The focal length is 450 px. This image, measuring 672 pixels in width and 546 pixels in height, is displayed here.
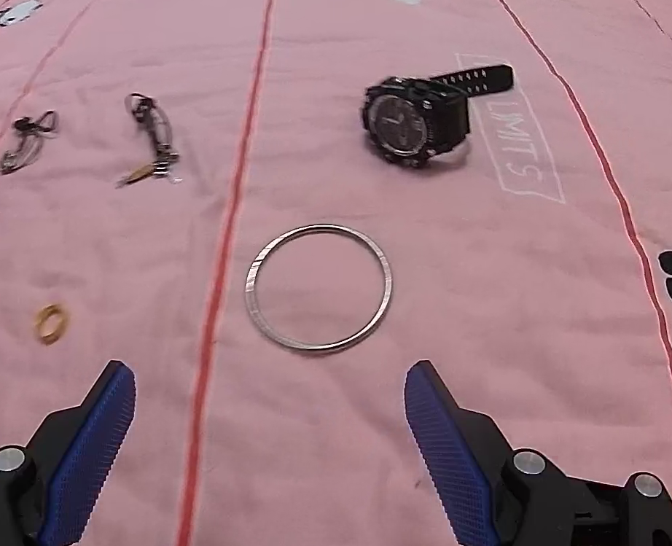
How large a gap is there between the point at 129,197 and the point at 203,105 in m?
0.10

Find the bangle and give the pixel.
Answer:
(318, 289)

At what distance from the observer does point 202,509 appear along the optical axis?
0.546 feet

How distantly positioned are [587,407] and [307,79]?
0.939 ft

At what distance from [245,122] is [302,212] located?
3.64 inches

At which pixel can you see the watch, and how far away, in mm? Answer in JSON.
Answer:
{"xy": [417, 117], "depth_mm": 241}

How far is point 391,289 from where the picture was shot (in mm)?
221

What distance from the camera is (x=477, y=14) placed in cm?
37.2

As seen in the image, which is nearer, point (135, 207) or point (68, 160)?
point (135, 207)

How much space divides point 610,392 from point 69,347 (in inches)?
11.04

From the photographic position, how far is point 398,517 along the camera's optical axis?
0.540 ft

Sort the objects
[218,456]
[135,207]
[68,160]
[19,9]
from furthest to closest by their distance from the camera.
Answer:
[19,9], [68,160], [135,207], [218,456]

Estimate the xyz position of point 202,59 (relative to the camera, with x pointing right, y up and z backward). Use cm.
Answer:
(-11.0, 18.5, -34.2)

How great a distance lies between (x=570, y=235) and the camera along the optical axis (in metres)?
0.23

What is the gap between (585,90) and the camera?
0.31 meters

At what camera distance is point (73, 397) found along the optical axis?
192 millimetres

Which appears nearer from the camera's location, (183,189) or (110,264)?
(110,264)

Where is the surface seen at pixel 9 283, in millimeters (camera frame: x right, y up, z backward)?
(-206, -8, -230)

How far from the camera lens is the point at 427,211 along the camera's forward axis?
0.807 ft
